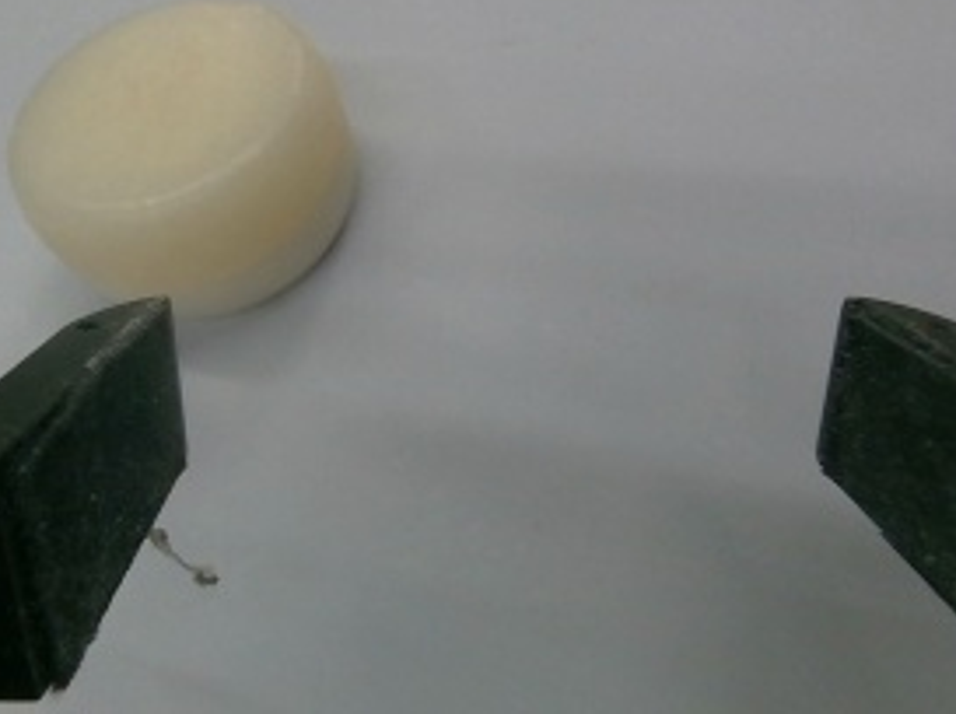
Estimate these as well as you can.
The physical width of the cream soap comes out to 61 millimetres.
From the viewpoint of this photo, the cream soap is 135 millimetres away.
